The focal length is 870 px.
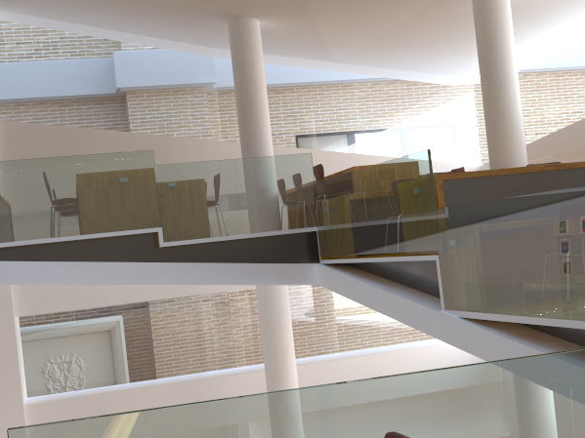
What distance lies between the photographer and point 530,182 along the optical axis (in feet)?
22.1

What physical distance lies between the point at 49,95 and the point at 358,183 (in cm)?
680

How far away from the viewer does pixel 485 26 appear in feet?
32.4

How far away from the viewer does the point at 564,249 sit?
16.5 ft

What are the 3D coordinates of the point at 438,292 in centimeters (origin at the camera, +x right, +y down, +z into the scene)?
(119, 60, 706)

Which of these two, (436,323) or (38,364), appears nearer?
(436,323)

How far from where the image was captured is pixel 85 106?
13.1 m

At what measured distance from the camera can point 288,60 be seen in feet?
45.4

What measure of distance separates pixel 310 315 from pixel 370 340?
1099 mm

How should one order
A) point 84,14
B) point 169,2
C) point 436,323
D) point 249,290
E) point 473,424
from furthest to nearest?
point 249,290 → point 84,14 → point 169,2 → point 436,323 → point 473,424

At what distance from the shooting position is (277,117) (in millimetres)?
13757

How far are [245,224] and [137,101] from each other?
205 inches

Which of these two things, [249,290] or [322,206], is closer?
[322,206]

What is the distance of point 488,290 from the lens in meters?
5.87

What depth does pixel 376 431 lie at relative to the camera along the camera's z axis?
2.40m

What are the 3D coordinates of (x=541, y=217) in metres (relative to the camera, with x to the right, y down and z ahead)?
(1.51, -0.01, 5.22)

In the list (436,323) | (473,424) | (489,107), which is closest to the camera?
(473,424)

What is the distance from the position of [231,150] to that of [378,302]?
6.27 m

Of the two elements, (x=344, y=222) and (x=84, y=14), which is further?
(x=84, y=14)

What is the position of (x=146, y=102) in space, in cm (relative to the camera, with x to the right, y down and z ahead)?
(-223, -177, 1327)

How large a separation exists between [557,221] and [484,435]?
288cm

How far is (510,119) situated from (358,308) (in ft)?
16.6

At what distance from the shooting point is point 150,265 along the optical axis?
8.52 metres
